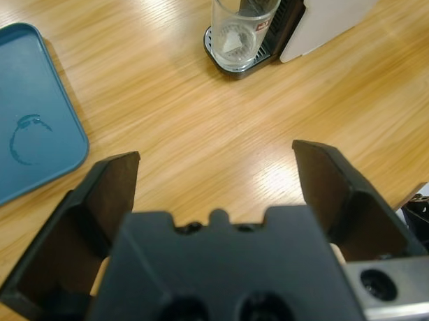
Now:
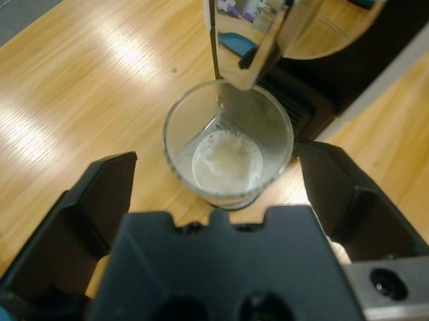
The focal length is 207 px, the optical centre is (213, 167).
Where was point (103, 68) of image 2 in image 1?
out of view
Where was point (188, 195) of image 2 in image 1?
[202, 64]
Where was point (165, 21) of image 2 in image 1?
out of view
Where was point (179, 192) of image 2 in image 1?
[196, 60]
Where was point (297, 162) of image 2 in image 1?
[279, 65]
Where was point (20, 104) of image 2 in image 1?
out of view
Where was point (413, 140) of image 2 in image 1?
[357, 75]
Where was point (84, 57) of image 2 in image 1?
out of view
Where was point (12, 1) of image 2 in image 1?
out of view
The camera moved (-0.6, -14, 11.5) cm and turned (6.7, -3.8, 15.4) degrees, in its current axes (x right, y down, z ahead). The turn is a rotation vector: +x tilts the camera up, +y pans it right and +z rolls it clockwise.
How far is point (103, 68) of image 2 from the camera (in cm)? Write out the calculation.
Match in image 1: out of view, so can't triangulate
Depth by eye ≈ 26.3 cm
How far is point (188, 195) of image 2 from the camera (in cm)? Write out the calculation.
Match in image 1: (202, 64)
Lens distortion: small
Corrected for the turn = (202, 64) rotated by (-6.7, 3.8, -15.4) degrees = (193, 97)
Disparity in y = 97 - 195 = -98 px
Pixels from centre = 97 - 167 = -70 px
Depth = (focal length × move down - pixels from centre × move ahead) / disparity = (207 × (-14) - (-70) × 11.5) / (-98) = (-2898 - (-805)) / (-98) = -2093 / (-98) = 21.4 cm
